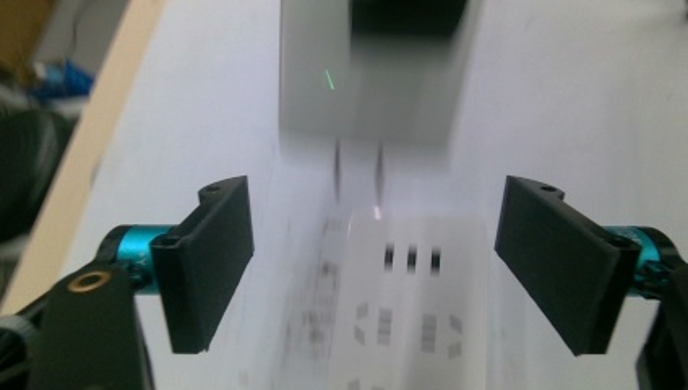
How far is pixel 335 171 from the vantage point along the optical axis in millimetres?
283

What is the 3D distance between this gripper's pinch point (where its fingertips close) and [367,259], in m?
0.116

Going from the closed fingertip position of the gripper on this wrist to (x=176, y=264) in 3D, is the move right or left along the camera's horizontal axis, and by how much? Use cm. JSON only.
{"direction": "left", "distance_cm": 4.4}

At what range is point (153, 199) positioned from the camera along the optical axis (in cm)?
32.4

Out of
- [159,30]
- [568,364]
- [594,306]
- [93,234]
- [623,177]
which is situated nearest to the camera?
[594,306]

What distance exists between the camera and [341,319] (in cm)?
21.3

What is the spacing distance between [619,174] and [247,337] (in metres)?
0.274

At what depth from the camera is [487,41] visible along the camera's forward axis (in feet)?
0.935

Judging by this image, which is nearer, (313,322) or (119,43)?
(313,322)

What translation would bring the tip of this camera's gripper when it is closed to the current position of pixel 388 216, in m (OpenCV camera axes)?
(0.019, 0.012, 0.114)

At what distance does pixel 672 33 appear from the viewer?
246 millimetres

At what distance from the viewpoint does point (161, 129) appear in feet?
1.159

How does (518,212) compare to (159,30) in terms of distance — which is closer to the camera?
(518,212)

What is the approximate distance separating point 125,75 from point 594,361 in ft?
1.652

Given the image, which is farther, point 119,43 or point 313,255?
point 119,43

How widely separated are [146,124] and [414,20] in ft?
1.047

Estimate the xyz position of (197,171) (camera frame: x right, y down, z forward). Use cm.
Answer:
(-13.5, -2.2, 32.2)

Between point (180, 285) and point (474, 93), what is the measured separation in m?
0.260

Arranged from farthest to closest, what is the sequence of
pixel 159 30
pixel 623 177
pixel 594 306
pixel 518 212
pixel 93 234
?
pixel 159 30 → pixel 93 234 → pixel 623 177 → pixel 518 212 → pixel 594 306

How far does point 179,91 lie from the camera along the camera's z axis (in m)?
0.366

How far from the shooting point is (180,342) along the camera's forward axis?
0.077 m

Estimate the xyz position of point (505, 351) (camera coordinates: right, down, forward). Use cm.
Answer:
(9.6, 9.3, 20.8)

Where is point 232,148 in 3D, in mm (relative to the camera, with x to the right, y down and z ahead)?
(-101, -42, 319)

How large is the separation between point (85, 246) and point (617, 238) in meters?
0.395

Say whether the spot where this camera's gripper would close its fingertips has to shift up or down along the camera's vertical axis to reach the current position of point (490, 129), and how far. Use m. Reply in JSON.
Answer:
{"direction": "up", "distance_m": 0.050}

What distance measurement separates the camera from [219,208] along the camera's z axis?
8.6cm

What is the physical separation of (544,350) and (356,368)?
0.110 meters
